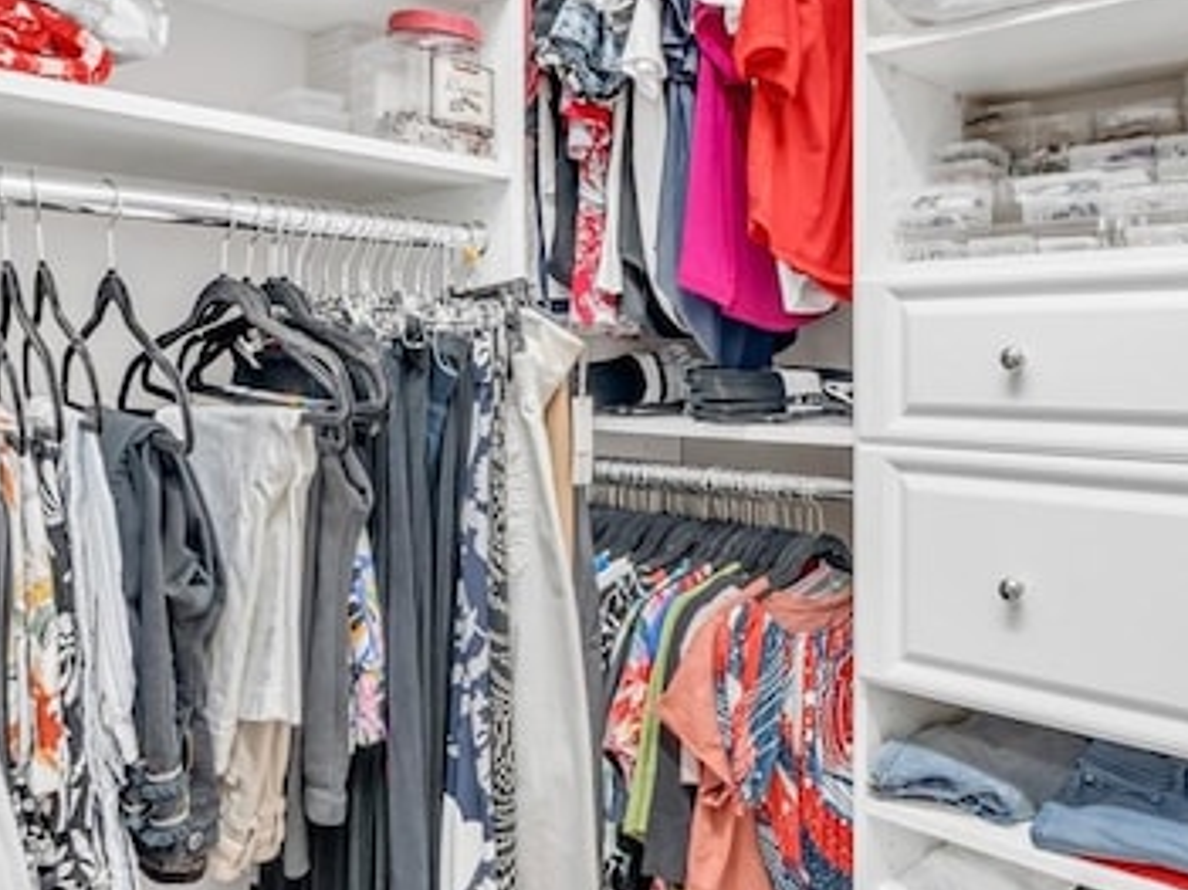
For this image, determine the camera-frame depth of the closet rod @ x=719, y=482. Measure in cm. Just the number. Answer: 187.3
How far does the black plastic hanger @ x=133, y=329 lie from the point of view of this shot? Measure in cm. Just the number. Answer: 120.3
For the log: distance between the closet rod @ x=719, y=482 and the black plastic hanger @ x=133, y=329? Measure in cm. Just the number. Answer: 88.3
